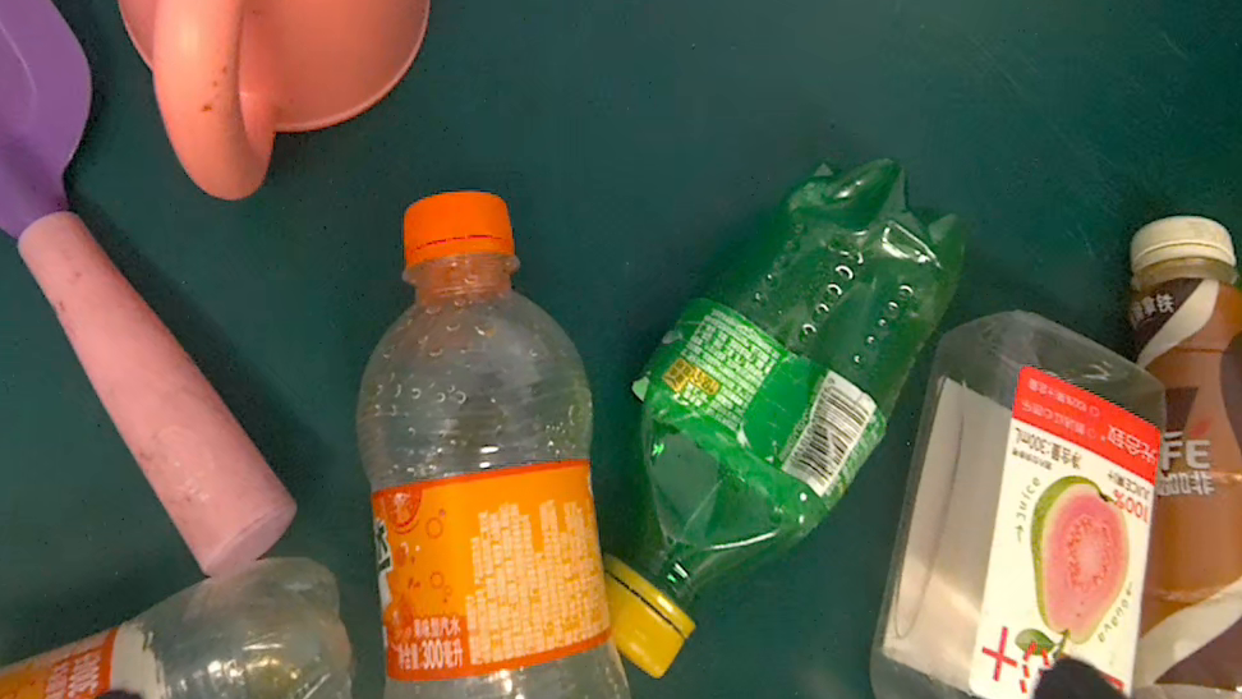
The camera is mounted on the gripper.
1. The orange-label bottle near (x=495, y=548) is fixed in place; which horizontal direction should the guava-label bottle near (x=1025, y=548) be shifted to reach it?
left
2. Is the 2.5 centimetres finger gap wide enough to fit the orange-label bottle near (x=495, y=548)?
No
